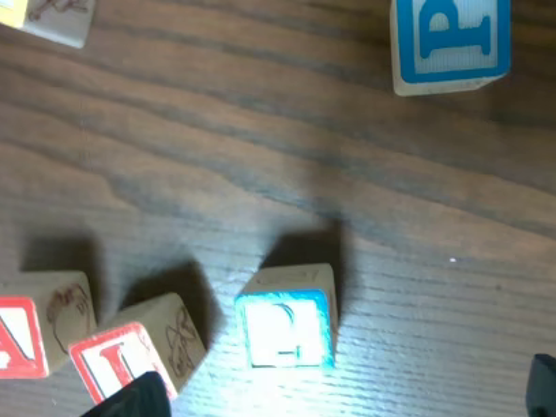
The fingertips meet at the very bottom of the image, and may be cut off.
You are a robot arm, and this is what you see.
Tell me the distance from the viewpoint to the small cube at pixel (284, 301). In metres, please. A rough figure will do. Format: JSON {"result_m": 0.14}
Along the gripper's pointing direction, would the blue-edged cube at pixel (451, 33) lie beyond a 0.1m advance? Format: JSON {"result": false}
Report the blue-edged cube at pixel (451, 33)'s offset above or below the gripper's aim line in the gripper's frame. In metres, please. A rough figure will do. Format: JSON Positive means up. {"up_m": 0.07}
